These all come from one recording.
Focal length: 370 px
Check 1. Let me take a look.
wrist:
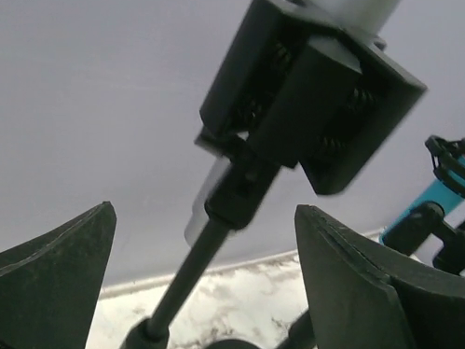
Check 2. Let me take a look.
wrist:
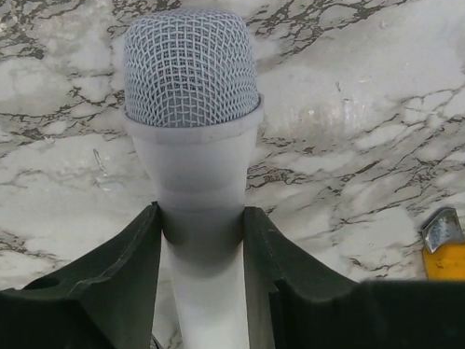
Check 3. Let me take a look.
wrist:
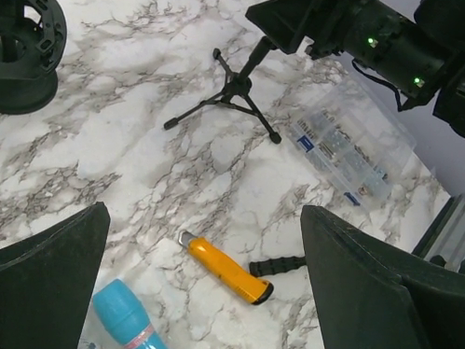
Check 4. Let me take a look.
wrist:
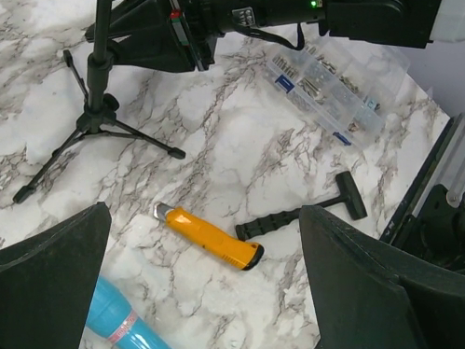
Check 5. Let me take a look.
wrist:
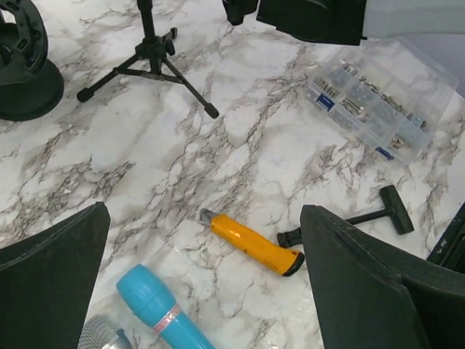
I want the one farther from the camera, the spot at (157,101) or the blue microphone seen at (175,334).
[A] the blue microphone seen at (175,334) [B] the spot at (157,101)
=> [B]
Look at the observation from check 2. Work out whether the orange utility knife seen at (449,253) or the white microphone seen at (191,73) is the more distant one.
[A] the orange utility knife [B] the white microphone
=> [A]
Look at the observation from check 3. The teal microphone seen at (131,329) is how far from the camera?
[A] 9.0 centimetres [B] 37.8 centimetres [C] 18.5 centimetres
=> [B]
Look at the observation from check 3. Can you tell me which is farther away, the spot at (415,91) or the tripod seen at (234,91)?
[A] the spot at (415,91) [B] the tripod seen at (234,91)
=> [B]
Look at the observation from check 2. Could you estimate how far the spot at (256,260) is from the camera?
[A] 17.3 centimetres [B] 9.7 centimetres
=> [B]
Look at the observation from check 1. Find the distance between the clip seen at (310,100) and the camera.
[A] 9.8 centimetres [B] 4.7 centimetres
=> [A]
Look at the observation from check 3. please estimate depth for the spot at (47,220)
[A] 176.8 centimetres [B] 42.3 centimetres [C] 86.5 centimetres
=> [B]
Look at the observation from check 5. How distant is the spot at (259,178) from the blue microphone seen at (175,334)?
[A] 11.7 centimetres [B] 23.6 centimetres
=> [B]
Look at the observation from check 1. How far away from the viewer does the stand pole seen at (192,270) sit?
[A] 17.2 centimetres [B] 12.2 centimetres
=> [A]
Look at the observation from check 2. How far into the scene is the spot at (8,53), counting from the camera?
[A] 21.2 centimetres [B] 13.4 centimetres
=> [B]
